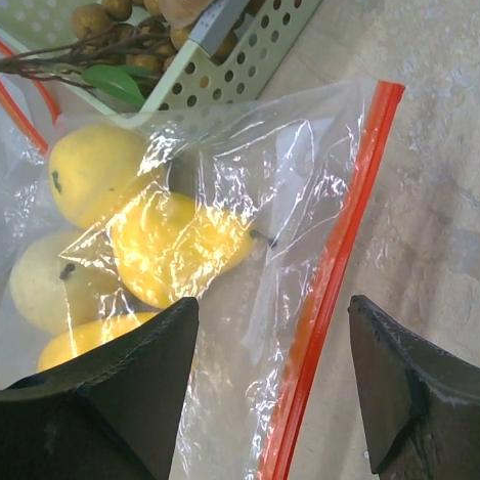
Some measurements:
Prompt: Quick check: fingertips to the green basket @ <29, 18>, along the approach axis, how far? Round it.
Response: Around 14 inches

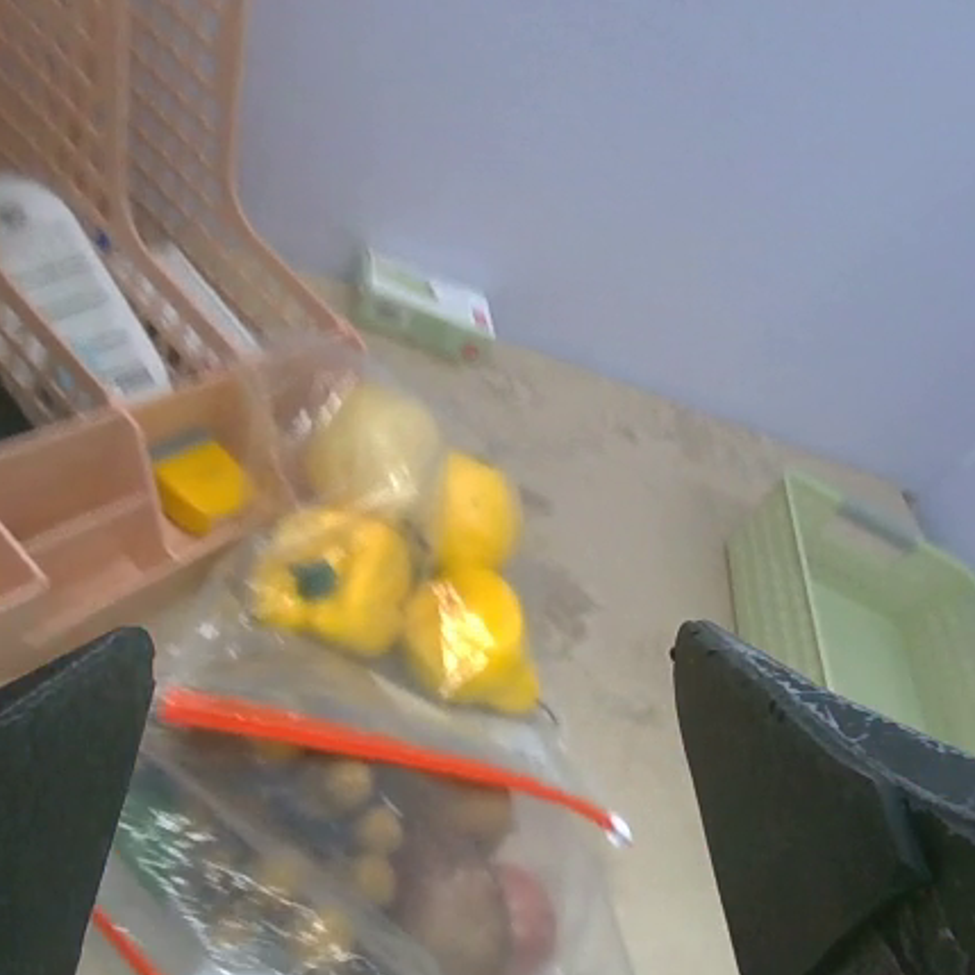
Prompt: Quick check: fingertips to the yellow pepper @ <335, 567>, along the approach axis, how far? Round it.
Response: Around 7 inches

